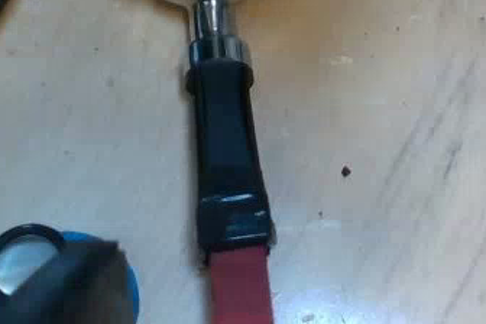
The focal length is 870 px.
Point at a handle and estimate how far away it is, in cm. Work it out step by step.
Position in the image: (233, 211)
Edge pixels: (197, 160), (256, 152)
Apparent size = sqrt((256 - 197)^2 + (160 - 152)^2) = 60 px
Physical size: about 2.1 cm
Distance from the camera = focal length * physical size / apparent size = 870 * 2.1 / 60 = 30.4 cm
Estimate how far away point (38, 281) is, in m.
0.102
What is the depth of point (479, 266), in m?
0.329
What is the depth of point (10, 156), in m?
0.325
